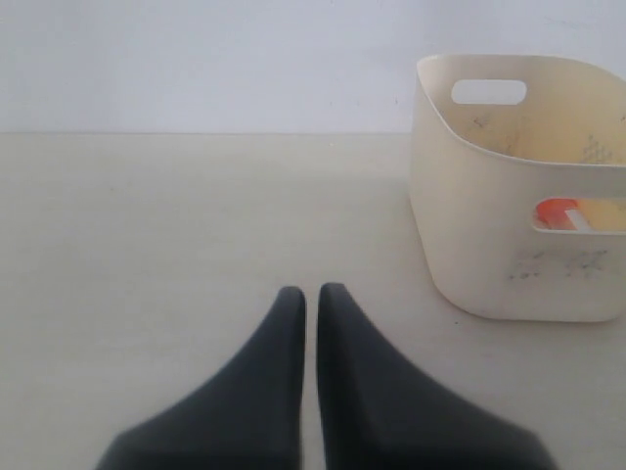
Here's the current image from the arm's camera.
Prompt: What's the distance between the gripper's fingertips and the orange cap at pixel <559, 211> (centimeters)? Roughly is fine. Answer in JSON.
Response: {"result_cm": 43}

